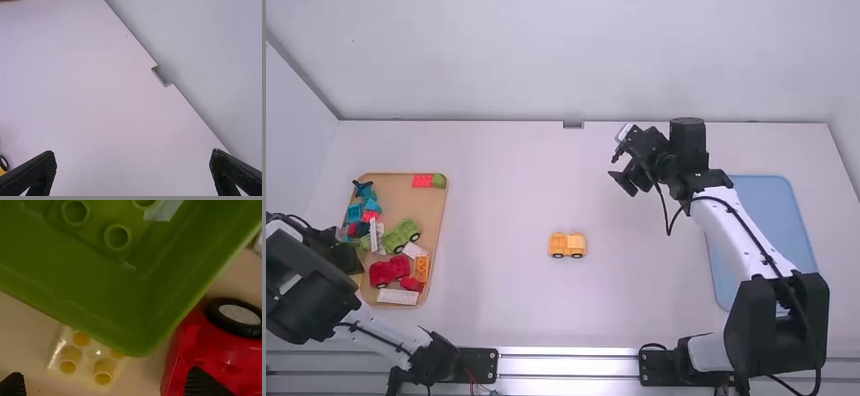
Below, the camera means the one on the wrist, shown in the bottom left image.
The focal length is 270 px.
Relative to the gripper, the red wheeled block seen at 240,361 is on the right.
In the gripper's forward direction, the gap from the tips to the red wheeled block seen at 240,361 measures two centimetres.
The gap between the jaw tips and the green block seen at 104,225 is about six centimetres.
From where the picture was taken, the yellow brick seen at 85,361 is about fourteen centimetres away.
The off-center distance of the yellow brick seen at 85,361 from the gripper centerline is one centimetre left.
